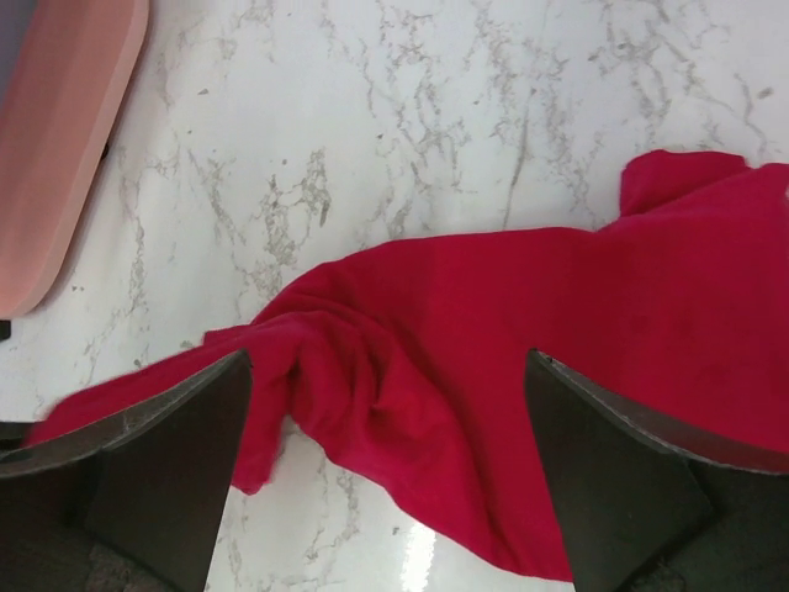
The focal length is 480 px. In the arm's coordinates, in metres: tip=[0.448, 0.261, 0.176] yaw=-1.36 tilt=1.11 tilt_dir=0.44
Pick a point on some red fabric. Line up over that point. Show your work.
Red fabric: at (392, 350)
Going straight down, the gripper lands at: (496, 377)
Gap right in the picture ≈ -0.057 m
Gap up in the picture ≈ 0.016 m
Picture right, in the arm's axes = (cos(yaw), sin(yaw)) = (cos(-1.36), sin(-1.36)) = (0.209, -0.978)
Picture up, in the arm's axes = (-sin(yaw), cos(yaw)) = (0.978, 0.209)
Move = gap right × picture right + gap up × picture up = -0.057 × (0.209, -0.978) + 0.016 × (0.978, 0.209) = (0.004, 0.059) m
New position = tip + move = (0.448, 0.261) + (0.004, 0.059) = (0.452, 0.320) m
Distance to move = √(0.004² + 0.059²) = 0.059 m
Lined up to begin with (within 0.02 m)? 0.059 ≥ 0.02, so no
